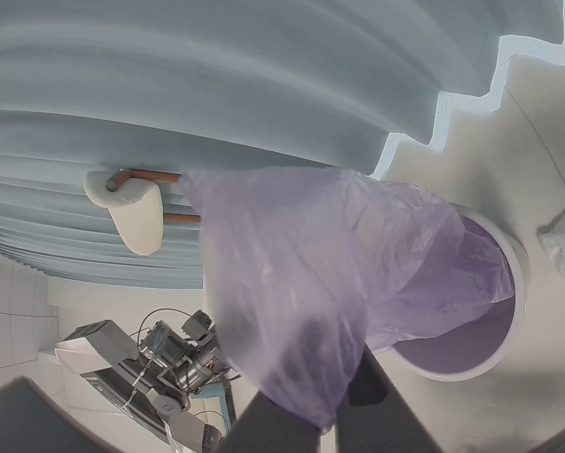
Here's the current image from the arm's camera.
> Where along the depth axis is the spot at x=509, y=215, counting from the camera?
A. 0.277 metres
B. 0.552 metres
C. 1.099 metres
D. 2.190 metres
A
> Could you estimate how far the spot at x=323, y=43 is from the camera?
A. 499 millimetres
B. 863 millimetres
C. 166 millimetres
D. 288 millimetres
D
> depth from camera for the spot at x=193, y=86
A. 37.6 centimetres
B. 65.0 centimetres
A
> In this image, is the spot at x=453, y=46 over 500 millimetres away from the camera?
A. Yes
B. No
B
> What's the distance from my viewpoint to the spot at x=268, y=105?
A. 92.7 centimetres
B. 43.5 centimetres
B
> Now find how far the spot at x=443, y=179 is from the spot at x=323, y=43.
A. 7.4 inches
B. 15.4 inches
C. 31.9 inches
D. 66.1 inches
B
